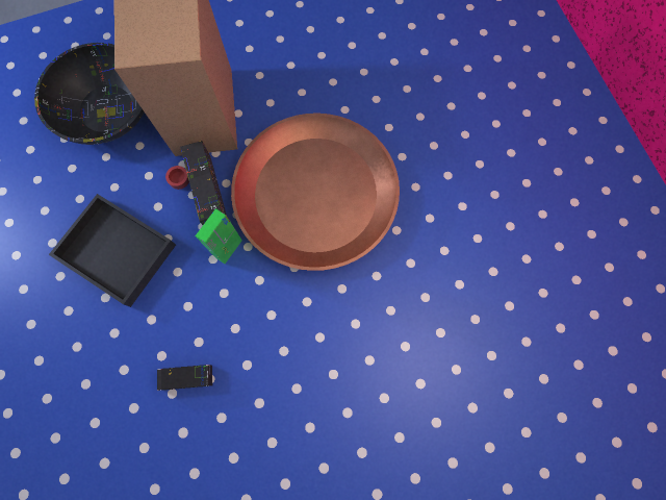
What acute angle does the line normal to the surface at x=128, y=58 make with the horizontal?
90°

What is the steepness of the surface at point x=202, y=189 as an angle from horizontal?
0°

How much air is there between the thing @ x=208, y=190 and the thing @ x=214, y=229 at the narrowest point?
1.4 centimetres

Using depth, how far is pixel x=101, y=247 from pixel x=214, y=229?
20.2 centimetres

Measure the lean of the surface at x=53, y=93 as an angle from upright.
35°

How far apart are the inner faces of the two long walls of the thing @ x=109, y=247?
9.1 centimetres

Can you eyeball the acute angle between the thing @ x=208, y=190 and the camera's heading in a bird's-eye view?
18°

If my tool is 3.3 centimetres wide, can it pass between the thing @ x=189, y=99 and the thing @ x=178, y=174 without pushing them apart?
Nope

